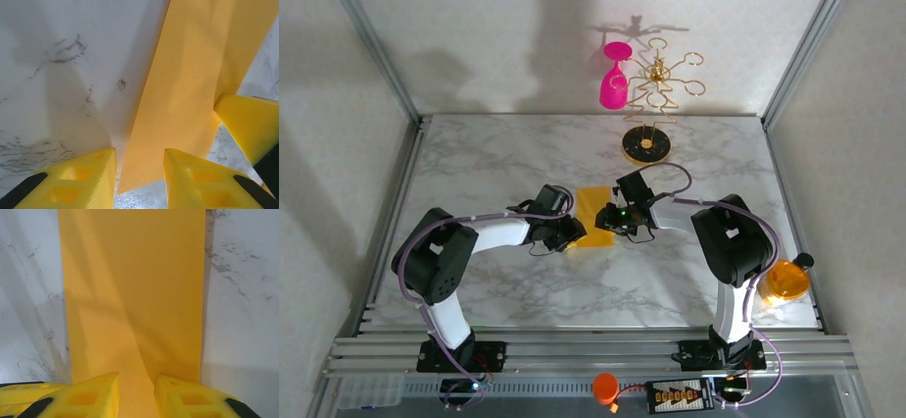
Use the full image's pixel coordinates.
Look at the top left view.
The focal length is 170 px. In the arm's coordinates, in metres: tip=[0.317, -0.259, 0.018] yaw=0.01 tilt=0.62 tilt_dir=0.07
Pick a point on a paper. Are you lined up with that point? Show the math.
Paper: at (187, 87)
Where the gripper would land if lowered straight down: (134, 149)
Gap right in the image ≈ 0.039 m
Gap up in the image ≈ 0.031 m
Image right, in the arm's axes = (cos(yaw), sin(yaw)) = (cos(0.01), sin(0.01)) = (1.000, 0.010)
Image up, in the arm's axes = (-sin(yaw), cos(yaw)) = (-0.010, 1.000)
Move = gap right * image right + gap up * image up = 0.039 * (1.000, 0.010) + 0.031 * (-0.010, 1.000) = (0.039, 0.031) m
New position = tip + move = (0.317, -0.259) + (0.039, 0.031) = (0.356, -0.228) m
Length of the move = sqrt(0.039^2 + 0.031^2) = 0.050 m
Lined up (within 0.02 m)? 0.050 >= 0.02, so no
